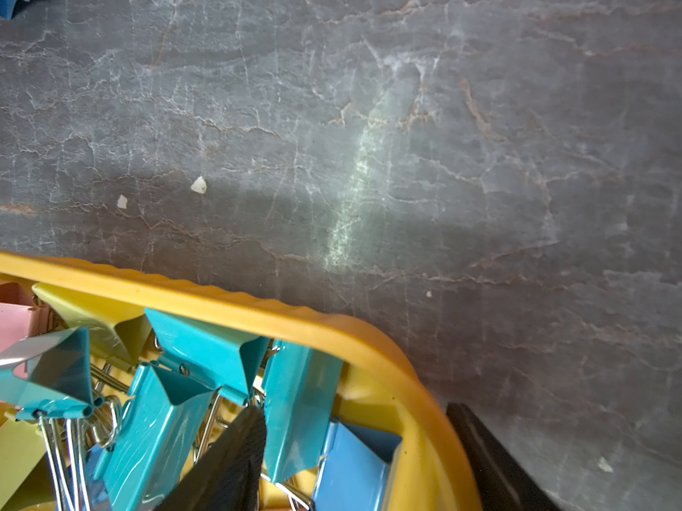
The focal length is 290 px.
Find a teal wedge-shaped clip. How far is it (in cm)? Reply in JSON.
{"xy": [37, 376], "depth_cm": 11.2}
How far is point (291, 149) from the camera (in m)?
0.15
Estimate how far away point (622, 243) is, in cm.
12.2
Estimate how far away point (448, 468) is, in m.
0.07
